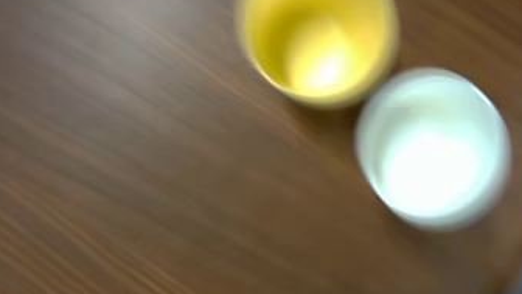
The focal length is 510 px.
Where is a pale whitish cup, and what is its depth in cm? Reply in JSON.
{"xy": [432, 139], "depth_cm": 28.3}
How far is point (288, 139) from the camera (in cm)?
34.2
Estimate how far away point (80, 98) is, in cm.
33.0
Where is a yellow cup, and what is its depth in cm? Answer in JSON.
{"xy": [317, 22], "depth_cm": 32.4}
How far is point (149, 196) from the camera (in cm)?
33.9
